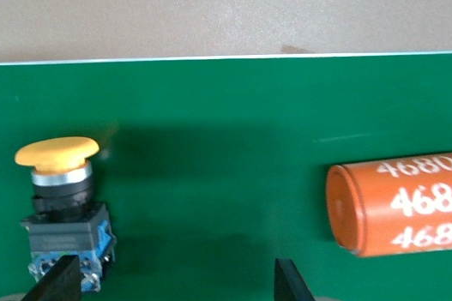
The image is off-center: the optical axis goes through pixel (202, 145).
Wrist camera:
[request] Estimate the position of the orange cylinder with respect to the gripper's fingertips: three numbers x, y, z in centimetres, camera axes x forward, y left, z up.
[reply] [-1.5, -10.5, 3.3]
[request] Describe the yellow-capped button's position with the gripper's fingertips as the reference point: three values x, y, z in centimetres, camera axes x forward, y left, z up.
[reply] [-0.7, 5.8, 5.4]
